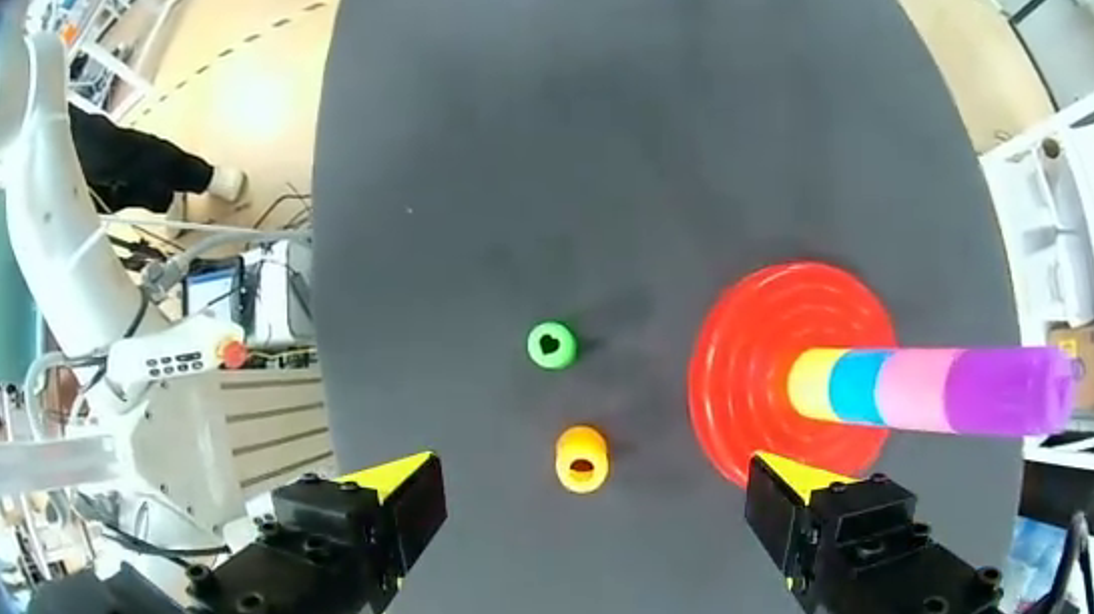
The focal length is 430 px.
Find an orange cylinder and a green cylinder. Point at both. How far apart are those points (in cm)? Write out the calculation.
Orange cylinder: pixel (583, 458), depth ≈ 22.9 cm
Green cylinder: pixel (555, 344), depth ≈ 23.1 cm
Difference across the image ≈ 6.6 cm
Depth difference = 23.1 - 22.9 = 0.2 cm
Straight-line distance = √(difference across the image² + depth difference²) = √(6.6² + 0.2²) = 6.6 cm
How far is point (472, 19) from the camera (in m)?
0.300
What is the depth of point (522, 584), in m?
0.254
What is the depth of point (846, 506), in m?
0.065
